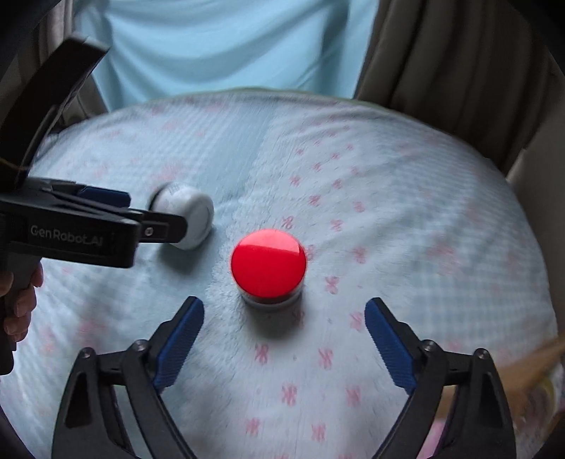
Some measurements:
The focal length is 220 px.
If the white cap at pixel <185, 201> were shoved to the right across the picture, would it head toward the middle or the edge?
the middle
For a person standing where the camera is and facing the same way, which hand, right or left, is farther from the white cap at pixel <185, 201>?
right
